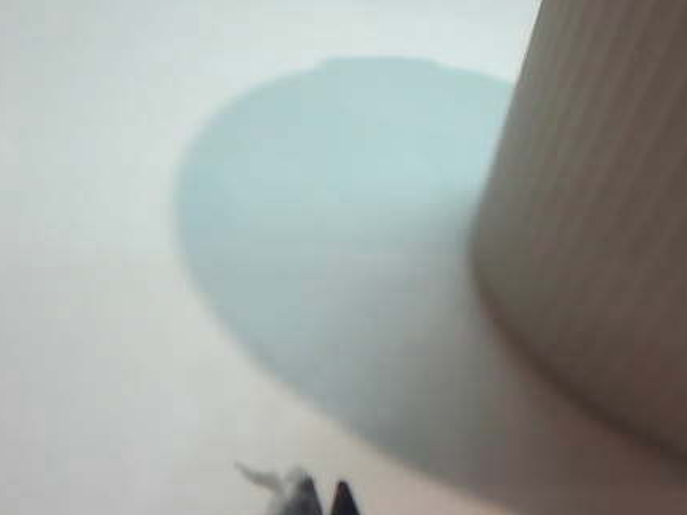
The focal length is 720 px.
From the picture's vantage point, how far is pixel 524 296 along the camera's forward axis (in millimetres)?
275

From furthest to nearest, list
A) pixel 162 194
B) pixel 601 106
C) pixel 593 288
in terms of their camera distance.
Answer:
1. pixel 162 194
2. pixel 593 288
3. pixel 601 106

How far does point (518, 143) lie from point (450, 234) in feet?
0.257

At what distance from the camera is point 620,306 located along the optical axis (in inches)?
9.32

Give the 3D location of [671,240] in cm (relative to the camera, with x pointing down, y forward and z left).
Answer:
(-0.5, 21.1, -9.8)

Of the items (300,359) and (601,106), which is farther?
(300,359)

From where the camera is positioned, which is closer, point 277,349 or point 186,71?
point 277,349

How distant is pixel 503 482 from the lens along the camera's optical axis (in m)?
0.242

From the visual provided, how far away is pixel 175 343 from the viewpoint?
0.856 ft

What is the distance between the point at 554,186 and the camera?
243 mm

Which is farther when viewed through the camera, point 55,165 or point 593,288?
point 55,165

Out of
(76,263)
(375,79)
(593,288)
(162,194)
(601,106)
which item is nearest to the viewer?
(601,106)

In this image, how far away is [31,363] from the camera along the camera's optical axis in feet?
0.803

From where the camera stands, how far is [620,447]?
0.856ft

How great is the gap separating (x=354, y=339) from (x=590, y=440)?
93 mm

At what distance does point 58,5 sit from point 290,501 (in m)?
0.336

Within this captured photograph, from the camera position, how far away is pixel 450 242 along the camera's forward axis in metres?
0.331

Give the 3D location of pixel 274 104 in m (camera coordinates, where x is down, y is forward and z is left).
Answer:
(-0.082, 0.390, 0.037)

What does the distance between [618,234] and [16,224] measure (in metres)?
0.222

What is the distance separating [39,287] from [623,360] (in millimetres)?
207

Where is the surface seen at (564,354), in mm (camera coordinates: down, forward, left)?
(36, 267, -82)

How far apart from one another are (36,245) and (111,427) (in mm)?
89

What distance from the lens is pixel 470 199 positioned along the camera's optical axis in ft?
1.177
